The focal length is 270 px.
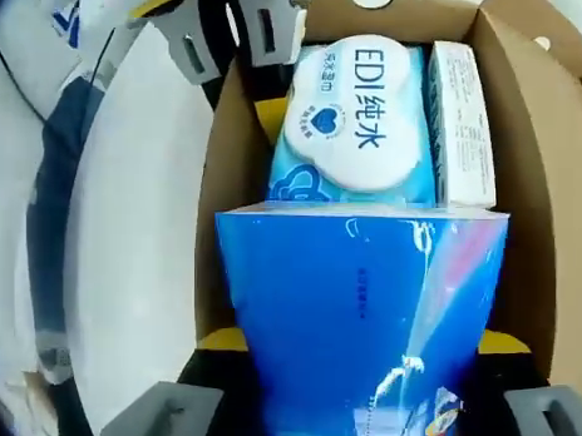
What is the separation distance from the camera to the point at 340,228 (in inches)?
2.91

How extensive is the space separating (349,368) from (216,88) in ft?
0.51

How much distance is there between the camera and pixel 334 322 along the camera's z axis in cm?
7.3

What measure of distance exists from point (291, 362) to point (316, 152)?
0.10 m

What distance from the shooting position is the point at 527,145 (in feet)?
0.28

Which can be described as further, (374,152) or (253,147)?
(253,147)

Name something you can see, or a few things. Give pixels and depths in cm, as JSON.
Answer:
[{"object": "white carton", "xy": [458, 127], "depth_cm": 11.4}, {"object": "blue tissue pack", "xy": [360, 333], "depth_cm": 7.1}, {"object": "shoe box", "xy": [561, 221], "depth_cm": 7.0}]

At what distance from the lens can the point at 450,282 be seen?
0.215 ft

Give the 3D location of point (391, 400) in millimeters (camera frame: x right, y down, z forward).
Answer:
(29, 60, 66)

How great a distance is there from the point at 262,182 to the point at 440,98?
0.12m

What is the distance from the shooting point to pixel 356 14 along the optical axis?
134 mm

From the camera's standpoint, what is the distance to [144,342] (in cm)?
20.0

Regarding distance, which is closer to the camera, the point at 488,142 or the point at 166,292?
the point at 488,142

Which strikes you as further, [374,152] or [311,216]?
[374,152]

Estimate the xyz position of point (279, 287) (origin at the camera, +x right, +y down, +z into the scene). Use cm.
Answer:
(-0.4, 2.1, 8.0)

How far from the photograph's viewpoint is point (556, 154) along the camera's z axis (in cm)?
7.7

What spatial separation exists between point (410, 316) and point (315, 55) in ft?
0.51

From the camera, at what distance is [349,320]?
0.07 m
